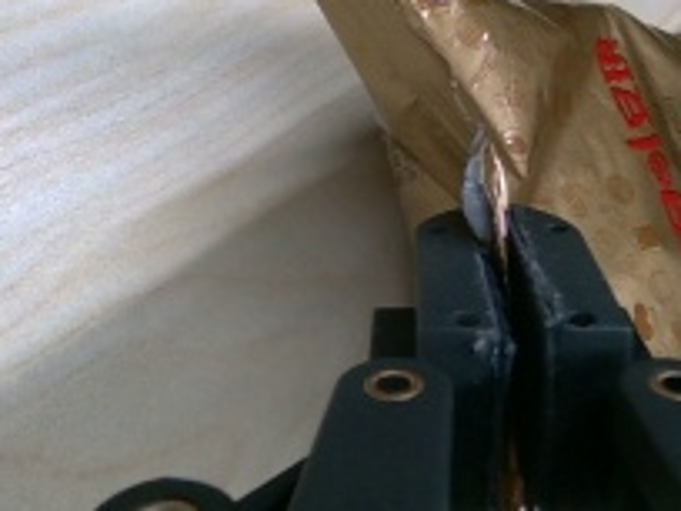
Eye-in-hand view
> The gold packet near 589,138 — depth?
about 4.9 in
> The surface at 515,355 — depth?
about 3.3 in
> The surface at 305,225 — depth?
about 5.2 in
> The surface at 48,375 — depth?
about 4.2 in
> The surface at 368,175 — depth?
about 5.6 in
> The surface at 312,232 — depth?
about 5.2 in
